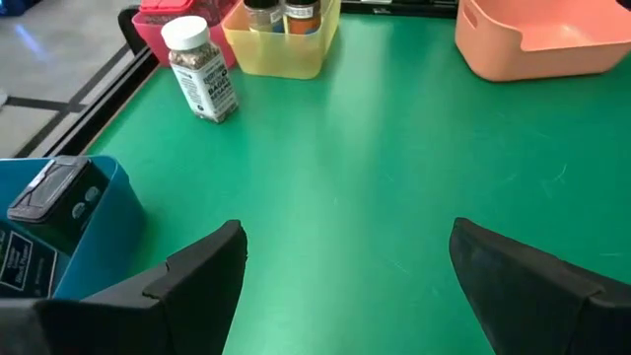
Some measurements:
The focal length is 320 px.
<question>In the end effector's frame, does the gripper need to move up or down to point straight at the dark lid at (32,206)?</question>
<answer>The gripper should go down.</answer>
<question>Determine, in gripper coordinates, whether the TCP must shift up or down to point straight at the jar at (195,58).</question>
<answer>It's up.</answer>
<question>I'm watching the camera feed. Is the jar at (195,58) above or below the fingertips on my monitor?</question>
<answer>In the camera image, the jar at (195,58) is above the fingertips.</answer>
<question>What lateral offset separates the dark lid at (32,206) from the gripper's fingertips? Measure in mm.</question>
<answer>208 mm left.</answer>
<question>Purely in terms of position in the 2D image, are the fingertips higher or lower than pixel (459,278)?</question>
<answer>The fingertips are higher in the 2D image.</answer>
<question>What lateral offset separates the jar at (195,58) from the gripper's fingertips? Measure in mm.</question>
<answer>135 mm left.</answer>
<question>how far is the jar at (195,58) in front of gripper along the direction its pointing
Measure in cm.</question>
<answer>Looks like 24.6 cm.</answer>
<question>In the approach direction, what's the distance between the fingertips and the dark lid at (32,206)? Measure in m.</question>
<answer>Estimated 0.101 m.</answer>
